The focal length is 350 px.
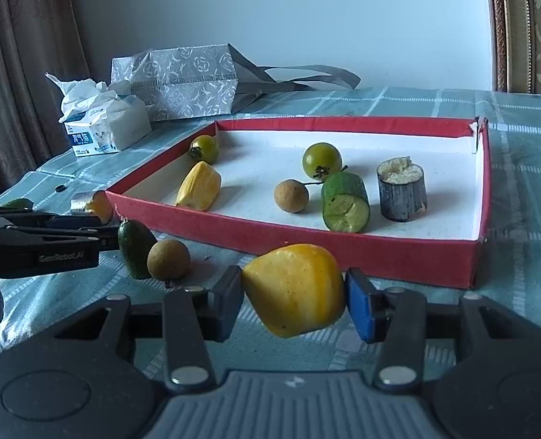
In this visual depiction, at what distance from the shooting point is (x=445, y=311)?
0.08m

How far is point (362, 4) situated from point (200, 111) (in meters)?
0.41

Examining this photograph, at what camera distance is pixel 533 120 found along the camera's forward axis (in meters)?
0.34

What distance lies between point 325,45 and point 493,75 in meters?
0.38

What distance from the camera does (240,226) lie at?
0.23 metres

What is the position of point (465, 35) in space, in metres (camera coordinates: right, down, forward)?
(0.387, -0.361, 0.558)

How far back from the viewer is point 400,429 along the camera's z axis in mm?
45

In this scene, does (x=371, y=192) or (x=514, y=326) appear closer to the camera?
(x=514, y=326)

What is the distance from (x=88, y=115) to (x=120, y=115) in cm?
6.4

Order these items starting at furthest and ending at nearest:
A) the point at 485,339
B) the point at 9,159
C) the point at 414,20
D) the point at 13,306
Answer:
the point at 9,159
the point at 414,20
the point at 13,306
the point at 485,339

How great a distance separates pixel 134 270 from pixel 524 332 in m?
0.23

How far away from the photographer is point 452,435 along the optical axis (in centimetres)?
4.1

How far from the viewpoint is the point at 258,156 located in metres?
0.39

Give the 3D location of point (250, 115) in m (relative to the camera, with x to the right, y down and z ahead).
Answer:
(-0.032, -0.157, 0.522)

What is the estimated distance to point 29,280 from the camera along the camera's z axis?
0.27 metres

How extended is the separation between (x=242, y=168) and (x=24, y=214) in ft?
0.73

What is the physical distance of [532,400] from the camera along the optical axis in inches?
1.65

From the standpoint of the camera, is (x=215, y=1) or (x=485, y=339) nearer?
(x=485, y=339)

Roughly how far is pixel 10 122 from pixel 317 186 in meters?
0.94

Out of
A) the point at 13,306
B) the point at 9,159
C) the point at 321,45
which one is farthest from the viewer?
the point at 9,159

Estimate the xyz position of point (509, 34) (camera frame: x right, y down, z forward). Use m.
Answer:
(0.405, -0.307, 0.439)

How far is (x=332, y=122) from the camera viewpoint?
0.36 meters

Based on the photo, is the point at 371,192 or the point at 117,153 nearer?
the point at 371,192
